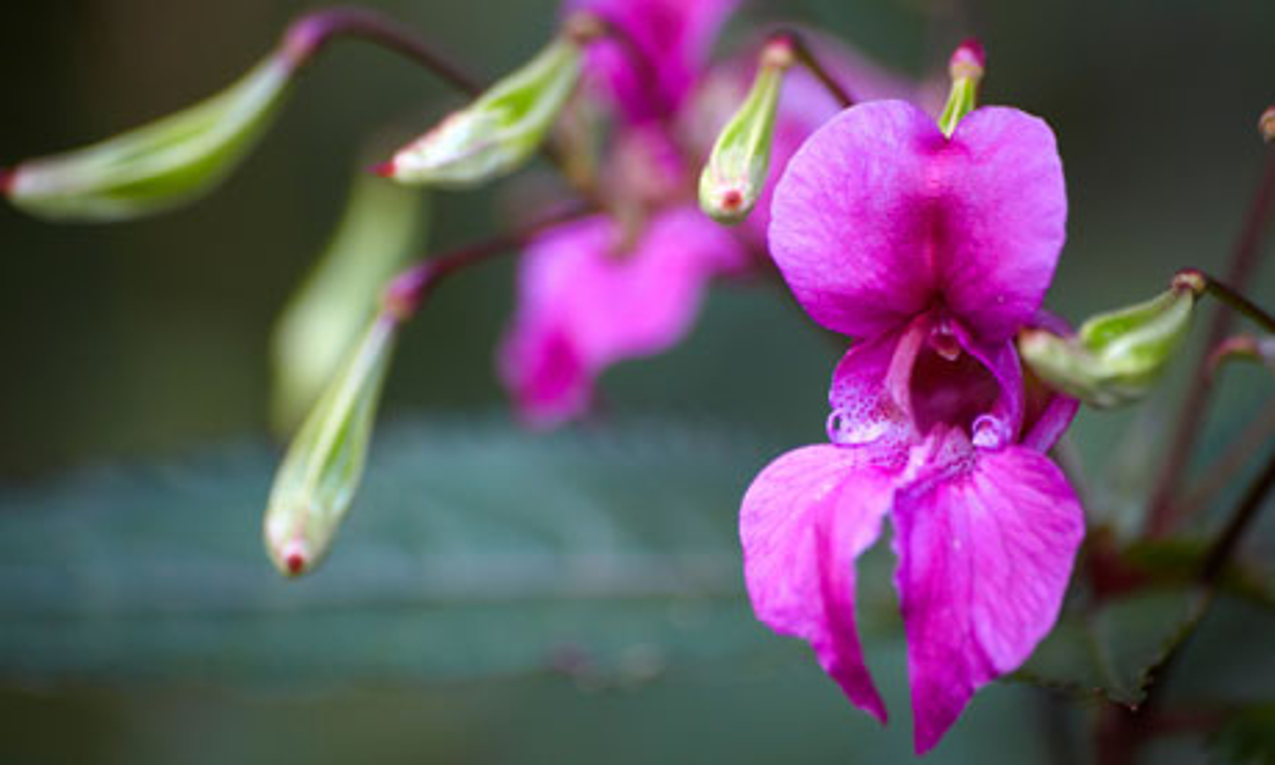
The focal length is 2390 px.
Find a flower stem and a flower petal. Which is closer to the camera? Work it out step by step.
Flower stem: at (458, 261), depth ≈ 17.3 cm
Flower petal: at (979, 569), depth ≈ 13.5 cm
Compare the depths: 13.5 < 17.3
Answer: flower petal
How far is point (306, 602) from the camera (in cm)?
19.6
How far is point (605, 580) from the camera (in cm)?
19.9
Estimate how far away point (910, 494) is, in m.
0.140
